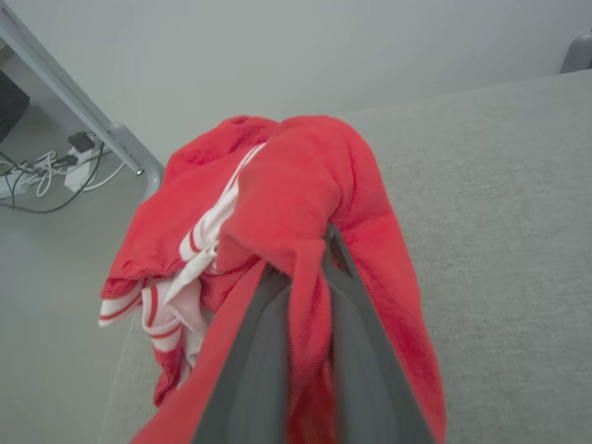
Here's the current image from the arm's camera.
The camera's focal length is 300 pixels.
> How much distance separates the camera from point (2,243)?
The depth is 40.6 inches.
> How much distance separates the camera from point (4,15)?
The depth is 20.3 inches.
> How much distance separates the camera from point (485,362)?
The depth is 6.4 inches.
